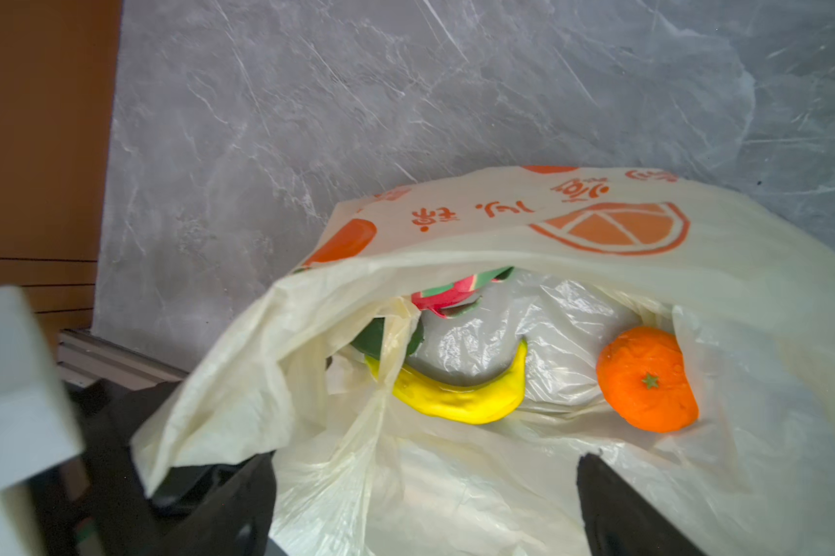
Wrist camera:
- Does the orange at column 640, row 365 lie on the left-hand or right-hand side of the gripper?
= right
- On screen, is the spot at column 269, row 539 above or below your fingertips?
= below
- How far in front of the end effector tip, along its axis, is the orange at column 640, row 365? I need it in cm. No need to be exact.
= 13
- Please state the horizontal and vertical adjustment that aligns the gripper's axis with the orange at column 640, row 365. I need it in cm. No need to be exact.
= 16 right and 7 down
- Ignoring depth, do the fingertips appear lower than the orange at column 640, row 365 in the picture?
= yes
